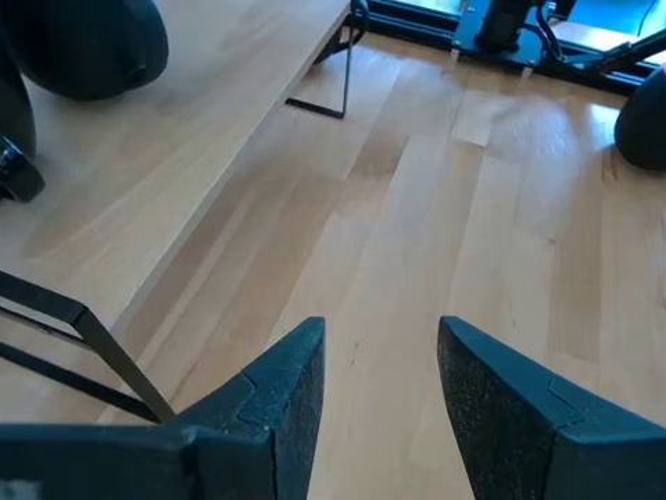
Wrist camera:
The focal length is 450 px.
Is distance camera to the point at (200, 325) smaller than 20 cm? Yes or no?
no
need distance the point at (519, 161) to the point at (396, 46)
27.4 cm
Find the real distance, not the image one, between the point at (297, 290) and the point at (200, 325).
9.3 cm
